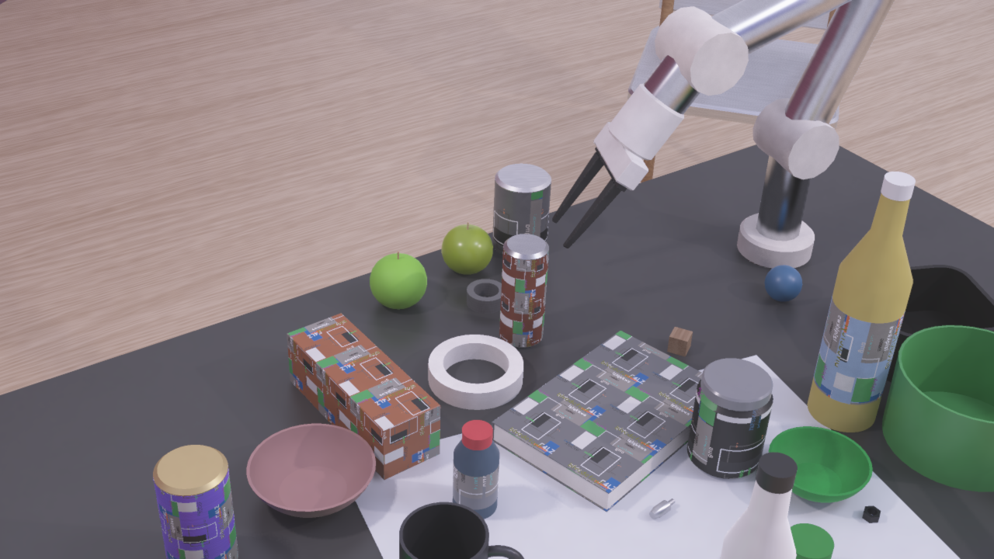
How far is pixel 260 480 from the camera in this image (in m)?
1.223

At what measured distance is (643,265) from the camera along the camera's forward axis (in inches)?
63.59

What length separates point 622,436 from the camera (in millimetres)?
1287

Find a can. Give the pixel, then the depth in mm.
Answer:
(196, 504), 1072 mm

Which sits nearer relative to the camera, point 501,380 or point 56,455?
point 56,455

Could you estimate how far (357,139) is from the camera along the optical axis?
3.323 meters

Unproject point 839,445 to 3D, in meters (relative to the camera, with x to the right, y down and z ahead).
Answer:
(0.366, 0.177, 1.292)

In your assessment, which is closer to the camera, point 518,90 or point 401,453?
point 401,453

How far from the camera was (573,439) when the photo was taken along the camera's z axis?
1.280m

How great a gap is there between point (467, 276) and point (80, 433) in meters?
0.523

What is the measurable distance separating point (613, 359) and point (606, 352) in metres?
0.014

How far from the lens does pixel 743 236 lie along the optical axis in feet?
5.341

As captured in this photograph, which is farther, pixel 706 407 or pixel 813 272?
pixel 813 272

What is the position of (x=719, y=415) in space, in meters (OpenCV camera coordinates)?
(0.226, 0.138, 1.229)

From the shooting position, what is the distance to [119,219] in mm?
2934

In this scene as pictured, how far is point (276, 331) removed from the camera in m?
1.465

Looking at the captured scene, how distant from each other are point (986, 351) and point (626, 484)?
45.5 cm

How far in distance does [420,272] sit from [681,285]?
34.7cm

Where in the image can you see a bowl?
(824,463)
